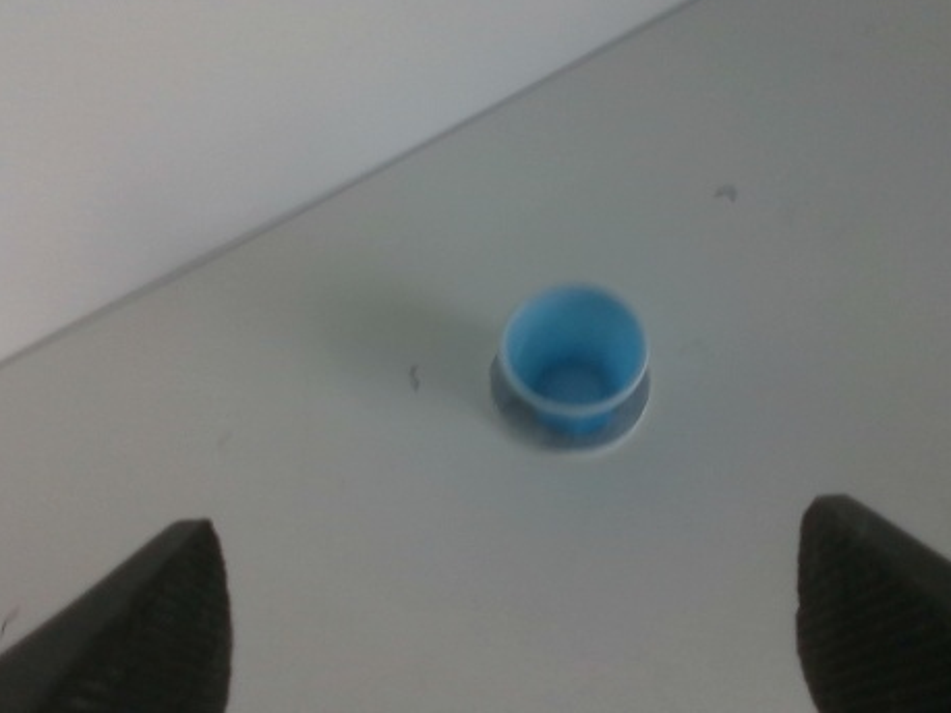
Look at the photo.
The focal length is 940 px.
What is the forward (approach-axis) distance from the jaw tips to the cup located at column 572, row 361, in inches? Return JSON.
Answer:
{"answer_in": 15}
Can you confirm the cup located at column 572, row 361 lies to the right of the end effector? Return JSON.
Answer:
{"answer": true}
